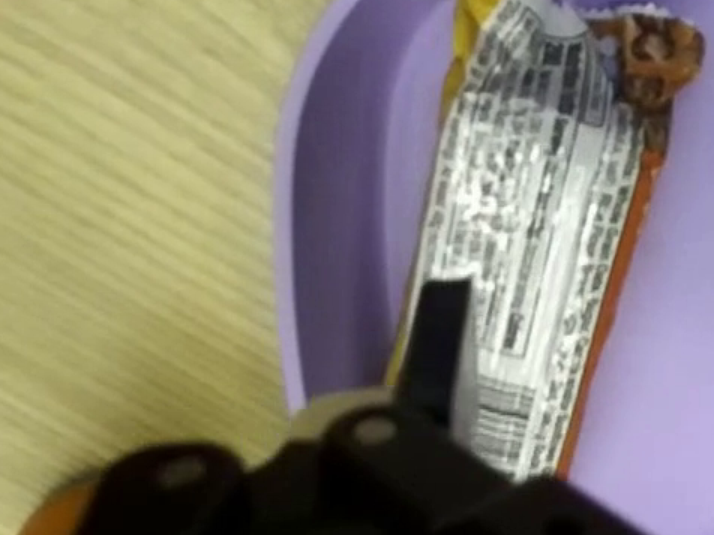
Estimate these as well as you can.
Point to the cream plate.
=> no cream plate in this image
